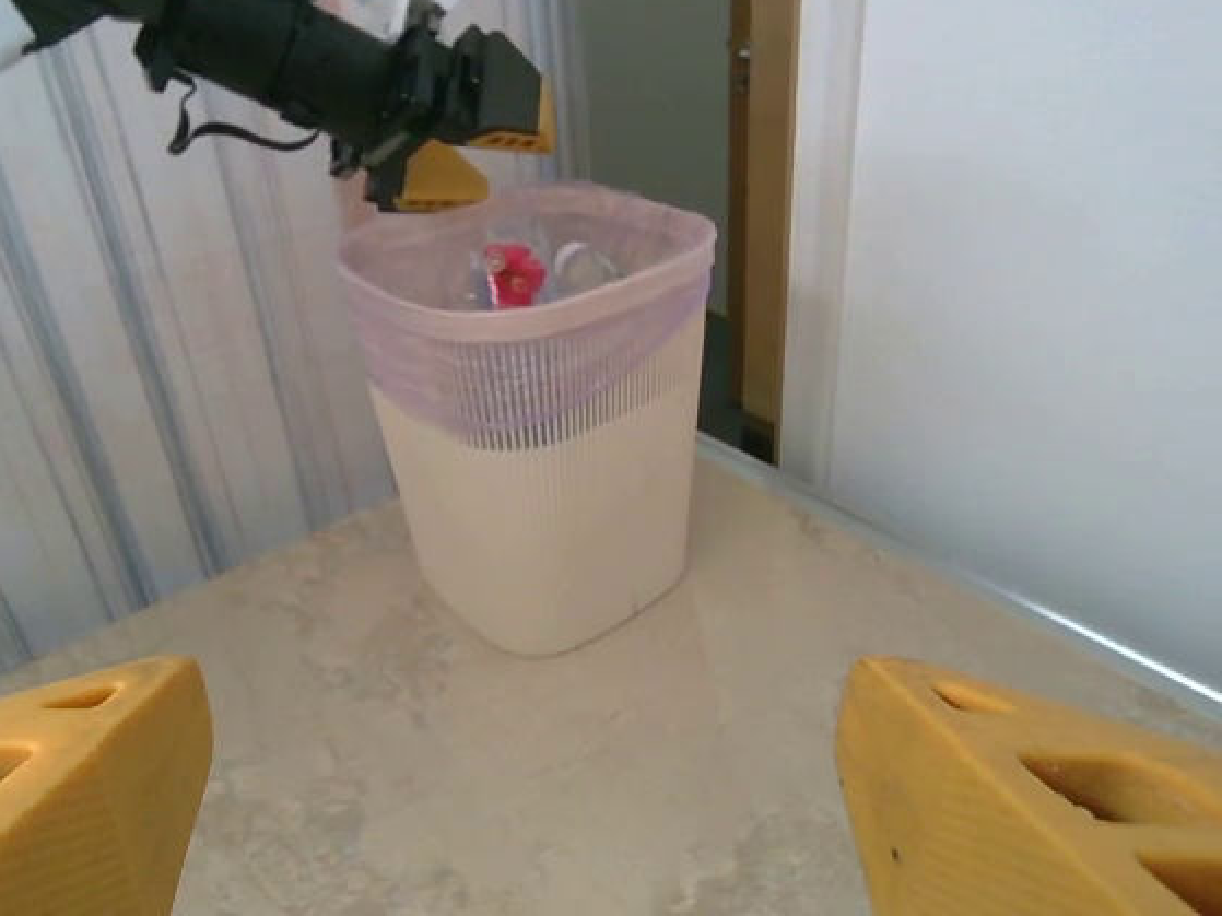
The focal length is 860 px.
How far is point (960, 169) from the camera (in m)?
0.683
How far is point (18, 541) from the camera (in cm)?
75.8
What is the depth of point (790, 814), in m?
0.533
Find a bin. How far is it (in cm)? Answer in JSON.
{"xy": [534, 436], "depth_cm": 56.5}
